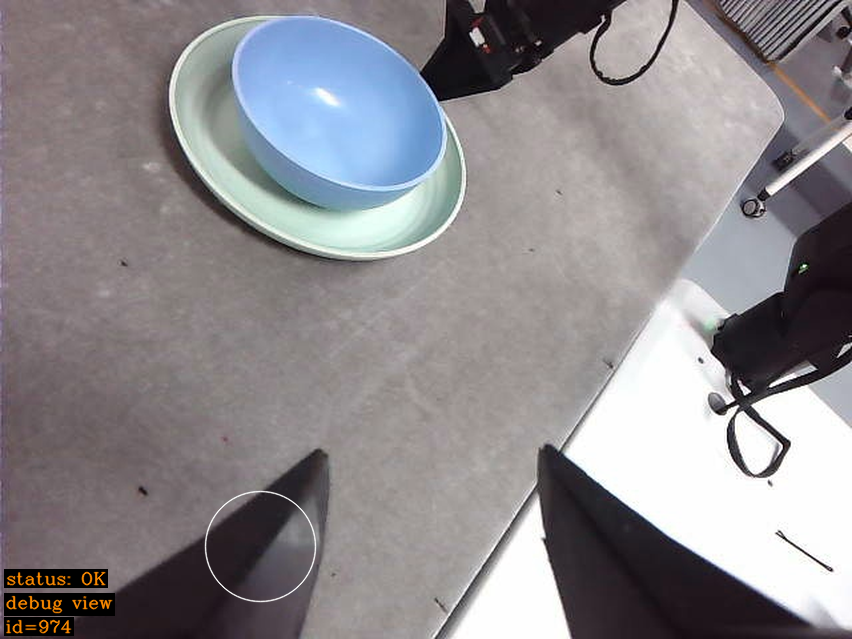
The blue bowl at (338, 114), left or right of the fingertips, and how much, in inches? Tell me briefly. About 2.8 inches to the left, I think.
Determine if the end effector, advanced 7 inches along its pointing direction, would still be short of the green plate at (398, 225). Yes
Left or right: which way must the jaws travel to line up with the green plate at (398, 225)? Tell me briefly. Should be left.
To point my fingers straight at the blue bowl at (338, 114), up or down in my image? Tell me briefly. In the picture, up.
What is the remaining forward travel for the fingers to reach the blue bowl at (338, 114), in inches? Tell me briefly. About 14.3 inches along the axis.
